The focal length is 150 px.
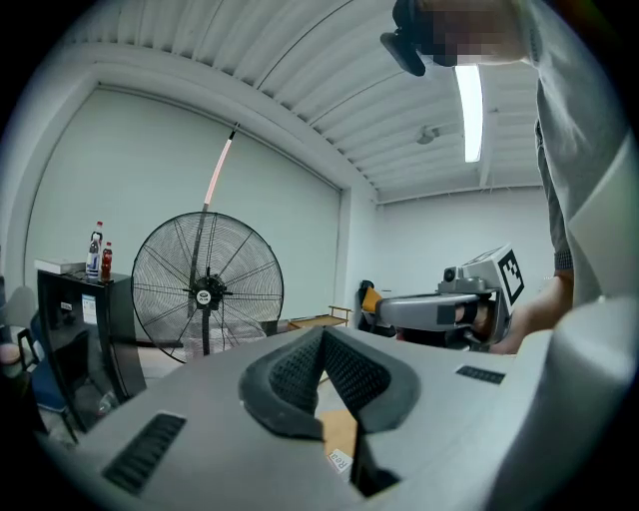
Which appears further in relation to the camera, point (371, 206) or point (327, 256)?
point (371, 206)

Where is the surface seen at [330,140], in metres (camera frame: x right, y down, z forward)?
(0.136, -1.444, 1.666)

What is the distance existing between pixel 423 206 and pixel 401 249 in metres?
0.844

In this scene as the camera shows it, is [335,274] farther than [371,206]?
No

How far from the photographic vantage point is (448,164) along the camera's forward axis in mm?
1563

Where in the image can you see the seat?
(338, 435)

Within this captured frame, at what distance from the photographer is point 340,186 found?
213.5 cm

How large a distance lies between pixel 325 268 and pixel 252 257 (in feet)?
4.367

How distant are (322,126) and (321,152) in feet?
1.040

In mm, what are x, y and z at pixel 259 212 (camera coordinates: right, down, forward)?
(-586, -381, 1345)

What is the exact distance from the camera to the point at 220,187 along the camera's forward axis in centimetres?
109.0

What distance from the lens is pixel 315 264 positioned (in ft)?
5.954

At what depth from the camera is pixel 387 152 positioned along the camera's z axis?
1.700 meters

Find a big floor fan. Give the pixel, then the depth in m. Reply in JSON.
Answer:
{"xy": [206, 288], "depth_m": 0.580}

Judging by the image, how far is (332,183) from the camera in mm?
2084

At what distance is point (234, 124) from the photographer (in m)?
1.082

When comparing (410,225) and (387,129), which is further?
(410,225)

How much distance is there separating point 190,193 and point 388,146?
87.72 inches

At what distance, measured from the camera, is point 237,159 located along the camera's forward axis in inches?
46.35
